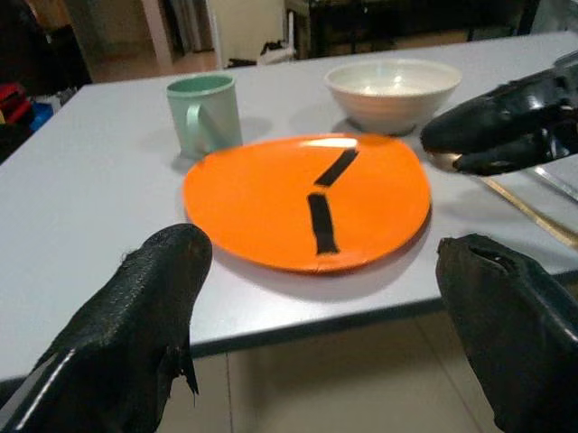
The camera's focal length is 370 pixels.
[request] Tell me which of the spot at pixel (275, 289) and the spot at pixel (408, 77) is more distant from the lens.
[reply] The spot at pixel (408, 77)
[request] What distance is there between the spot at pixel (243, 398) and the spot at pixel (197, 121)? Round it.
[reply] 72 centimetres
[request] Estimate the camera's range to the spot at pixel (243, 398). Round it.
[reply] 87 centimetres
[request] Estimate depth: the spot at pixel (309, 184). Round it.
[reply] 36 centimetres
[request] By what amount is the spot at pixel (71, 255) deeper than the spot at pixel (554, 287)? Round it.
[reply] 24 centimetres
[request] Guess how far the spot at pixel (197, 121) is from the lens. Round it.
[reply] 37 centimetres
